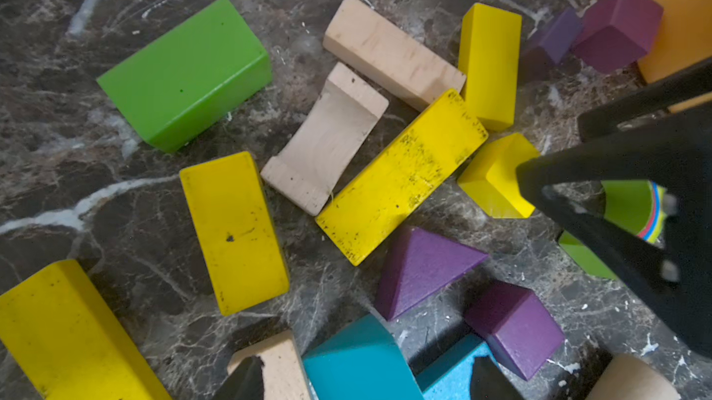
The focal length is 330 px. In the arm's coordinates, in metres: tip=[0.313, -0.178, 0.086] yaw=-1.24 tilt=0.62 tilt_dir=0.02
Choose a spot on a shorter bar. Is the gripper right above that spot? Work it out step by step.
Shorter bar: at (234, 230)
Where the gripper would land: (334, 311)
Gap right in the image ≈ -0.044 m
Gap up in the image ≈ 0.038 m
Image right, in the arm's axes = (cos(yaw), sin(yaw)) = (cos(-1.24), sin(-1.24)) = (0.325, -0.946)
Image up, in the arm's axes = (-sin(yaw), cos(yaw)) = (0.946, 0.325)
Move = gap right × image right + gap up × image up = -0.044 × (0.325, -0.946) + 0.038 × (0.946, 0.325) = (0.022, 0.054) m
New position = tip + move = (0.313, -0.178) + (0.022, 0.054) = (0.335, -0.124) m
Length of the move = √(0.022² + 0.054²) = 0.058 m
Lined up (within 0.02 m)? 0.058 ≥ 0.02, so no
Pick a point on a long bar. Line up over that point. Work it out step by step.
Long bar: at (401, 175)
Where the gripper would land: (334, 311)
Gap right in the image ≈ 0.030 m
Gap up in the image ≈ 0.062 m
Image right, in the arm's axes = (cos(yaw), sin(yaw)) = (cos(-1.24), sin(-1.24)) = (0.325, -0.946)
Image up, in the arm's axes = (-sin(yaw), cos(yaw)) = (0.946, 0.325)
Move = gap right × image right + gap up × image up = 0.030 × (0.325, -0.946) + 0.062 × (0.946, 0.325) = (0.068, -0.008) m
New position = tip + move = (0.313, -0.178) + (0.068, -0.008) = (0.381, -0.186) m
Length of the move = √(0.068² + (-0.008)²) = 0.068 m
Lined up to begin with (within 0.02 m)? 0.068 ≥ 0.02, so no
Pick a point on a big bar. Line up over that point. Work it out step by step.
Big bar: at (79, 364)
Where the gripper would land: (334, 311)
Gap right in the image ≈ -0.103 m
Gap up in the image ≈ -0.011 m
Image right, in the arm's axes = (cos(yaw), sin(yaw)) = (cos(-1.24), sin(-1.24)) = (0.325, -0.946)
Image up, in the arm's axes = (-sin(yaw), cos(yaw)) = (0.946, 0.325)
Move = gap right × image right + gap up × image up = -0.103 × (0.325, -0.946) + (-0.011) × (0.946, 0.325) = (-0.044, 0.094) m
New position = tip + move = (0.313, -0.178) + (-0.044, 0.094) = (0.269, -0.084) m
Length of the move = √((-0.044)² + 0.094²) = 0.104 m
Lined up to begin with (within 0.02 m)? 0.104 ≥ 0.02, so no
